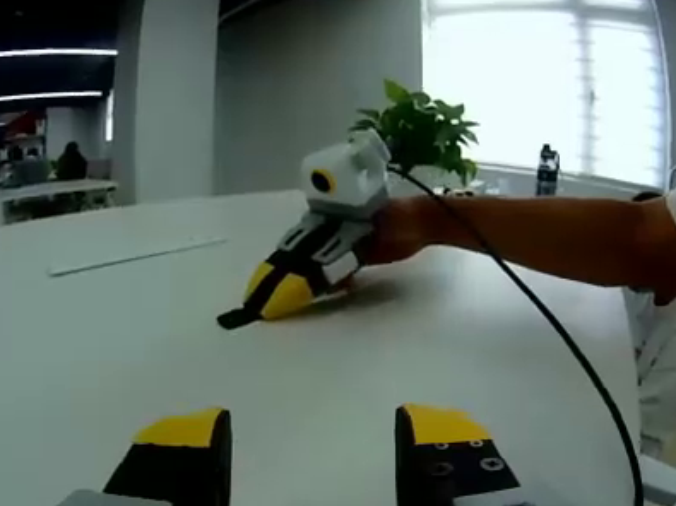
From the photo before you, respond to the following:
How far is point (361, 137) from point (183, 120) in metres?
3.048

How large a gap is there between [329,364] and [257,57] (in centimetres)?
381.4

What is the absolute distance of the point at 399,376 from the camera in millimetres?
230

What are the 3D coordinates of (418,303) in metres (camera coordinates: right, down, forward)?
(0.080, 0.050, 0.355)

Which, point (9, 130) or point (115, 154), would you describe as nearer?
point (115, 154)

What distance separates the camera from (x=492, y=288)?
1.351ft

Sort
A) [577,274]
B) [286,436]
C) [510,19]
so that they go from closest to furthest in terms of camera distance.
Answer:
[286,436], [577,274], [510,19]

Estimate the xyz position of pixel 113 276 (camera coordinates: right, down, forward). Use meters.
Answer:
(-0.273, 0.030, 0.385)

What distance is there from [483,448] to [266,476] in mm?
105

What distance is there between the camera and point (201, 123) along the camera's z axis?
297.9 centimetres

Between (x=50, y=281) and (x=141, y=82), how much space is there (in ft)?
9.409

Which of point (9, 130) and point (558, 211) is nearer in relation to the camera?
point (558, 211)

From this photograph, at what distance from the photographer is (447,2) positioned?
216.6cm

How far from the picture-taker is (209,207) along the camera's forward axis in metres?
0.909

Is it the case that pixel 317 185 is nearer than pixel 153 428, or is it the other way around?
pixel 153 428

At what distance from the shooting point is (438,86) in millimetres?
2378

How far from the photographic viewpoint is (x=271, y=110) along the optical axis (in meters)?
3.309

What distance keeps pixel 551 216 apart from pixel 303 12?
11.248 ft

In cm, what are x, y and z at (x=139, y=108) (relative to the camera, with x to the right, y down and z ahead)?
(-162.7, -120.5, 252.0)

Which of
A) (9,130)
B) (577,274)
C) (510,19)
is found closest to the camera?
(577,274)

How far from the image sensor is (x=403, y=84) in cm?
245.7

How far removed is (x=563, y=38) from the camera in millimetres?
1735

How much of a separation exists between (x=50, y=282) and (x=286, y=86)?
10.607 feet
